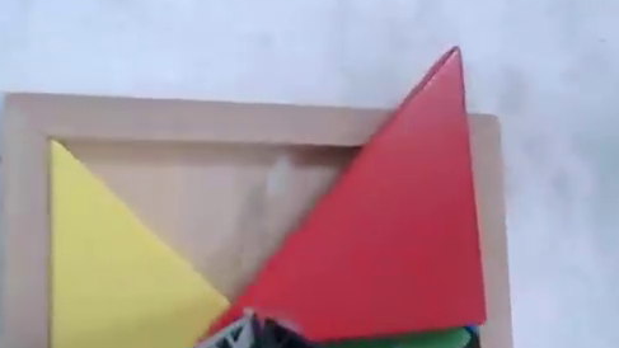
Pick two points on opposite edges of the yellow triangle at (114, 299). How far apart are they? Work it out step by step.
Real size ≈ 3.9 cm
Edges: (50, 299), (225, 299)
Size in pixels = 225 - 50 = 175 px
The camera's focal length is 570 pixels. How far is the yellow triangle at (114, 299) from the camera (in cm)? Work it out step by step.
Distance = focal length × real size / size in pixels = 570 × 3.9 / 175 = 12.7 cm
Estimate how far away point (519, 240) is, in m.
0.16
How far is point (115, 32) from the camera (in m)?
0.14
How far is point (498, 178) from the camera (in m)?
0.15
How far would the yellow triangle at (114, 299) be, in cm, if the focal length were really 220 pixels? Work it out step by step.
Distance = focal length × real size / size in pixels = 220 × 3.9 / 175 = 4.9 cm
